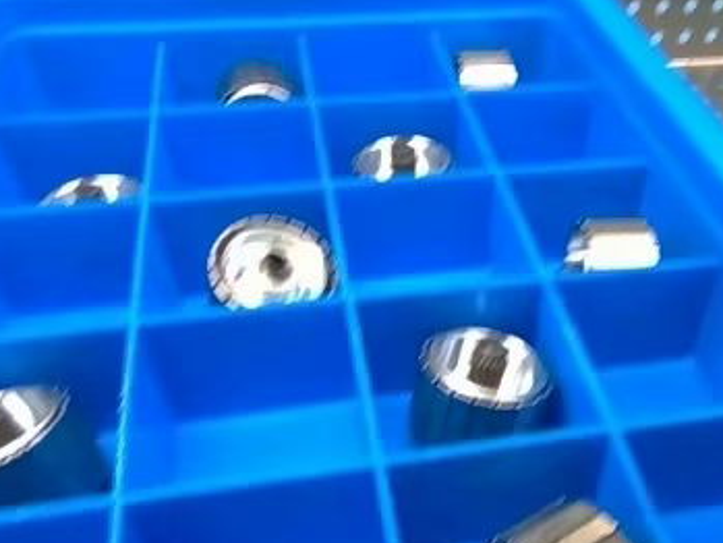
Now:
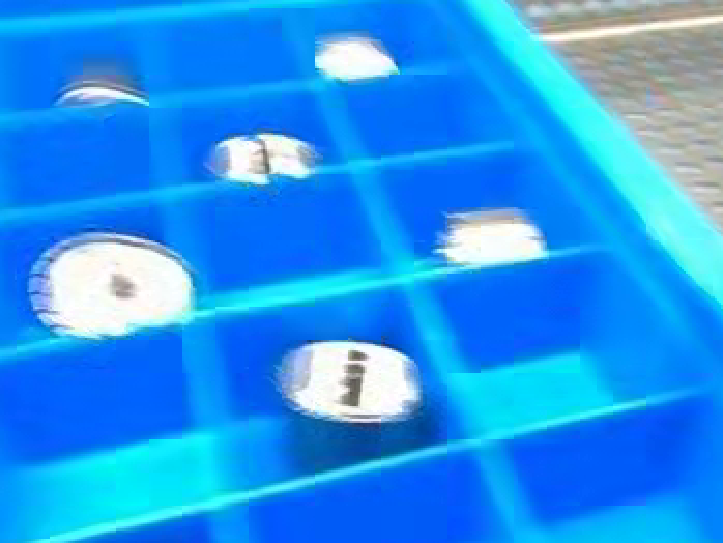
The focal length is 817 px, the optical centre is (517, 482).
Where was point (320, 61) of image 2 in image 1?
[463, 73]
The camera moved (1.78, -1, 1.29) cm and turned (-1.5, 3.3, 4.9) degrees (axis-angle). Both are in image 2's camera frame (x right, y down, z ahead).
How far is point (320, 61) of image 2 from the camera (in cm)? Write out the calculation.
In image 1: (463, 73)
Lens distortion: too large to triangulate
Depth ~ 26.9 cm
